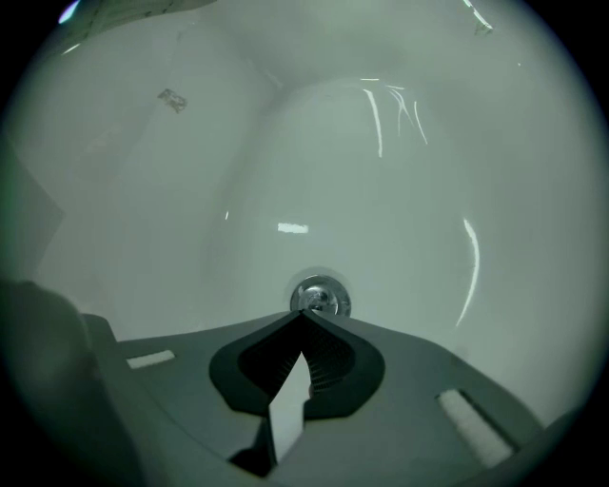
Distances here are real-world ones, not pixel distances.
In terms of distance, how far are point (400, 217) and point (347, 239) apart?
0.073 m

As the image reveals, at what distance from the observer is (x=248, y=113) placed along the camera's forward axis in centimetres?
30.4

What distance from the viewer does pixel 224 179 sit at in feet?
0.808

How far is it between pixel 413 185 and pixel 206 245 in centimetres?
33.0

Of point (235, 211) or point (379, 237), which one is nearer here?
point (379, 237)

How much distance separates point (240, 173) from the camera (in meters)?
0.248

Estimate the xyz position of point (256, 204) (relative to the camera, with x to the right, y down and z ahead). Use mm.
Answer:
(-79, -60, 230)

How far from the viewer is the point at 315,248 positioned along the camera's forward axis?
0.604ft

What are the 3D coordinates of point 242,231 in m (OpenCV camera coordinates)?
(-0.099, -0.015, 0.221)

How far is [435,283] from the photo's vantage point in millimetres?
148

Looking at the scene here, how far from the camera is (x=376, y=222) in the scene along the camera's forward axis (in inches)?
6.56

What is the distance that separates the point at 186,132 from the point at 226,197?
15.6cm

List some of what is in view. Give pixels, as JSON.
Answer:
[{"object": "stopper", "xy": [320, 295]}]

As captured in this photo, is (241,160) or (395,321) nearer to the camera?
(395,321)

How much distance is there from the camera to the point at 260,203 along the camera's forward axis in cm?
23.0

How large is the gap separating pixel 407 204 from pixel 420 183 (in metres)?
0.040

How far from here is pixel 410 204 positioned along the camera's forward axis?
15.9 cm

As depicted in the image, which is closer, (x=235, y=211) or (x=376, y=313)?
(x=376, y=313)
